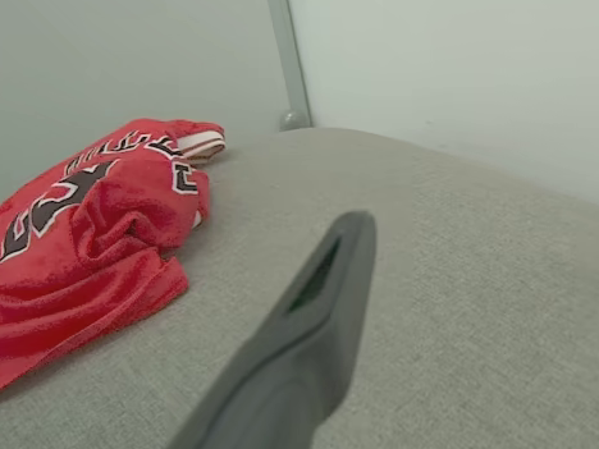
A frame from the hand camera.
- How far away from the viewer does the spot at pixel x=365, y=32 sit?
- 84.3 centimeters
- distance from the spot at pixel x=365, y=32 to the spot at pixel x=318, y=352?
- 81.2 centimeters
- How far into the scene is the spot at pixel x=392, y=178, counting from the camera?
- 52.2 centimeters
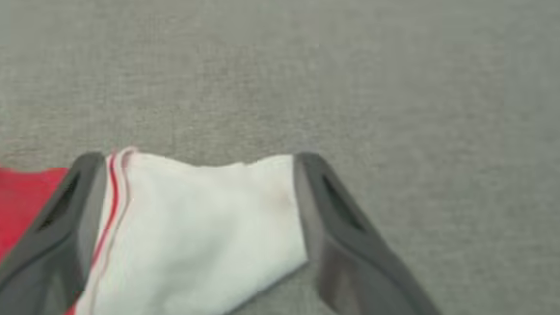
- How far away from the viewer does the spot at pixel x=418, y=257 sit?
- 17.7 centimeters
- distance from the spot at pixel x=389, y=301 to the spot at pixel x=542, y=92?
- 18.5 centimeters
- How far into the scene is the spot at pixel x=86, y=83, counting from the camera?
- 23.1 centimeters
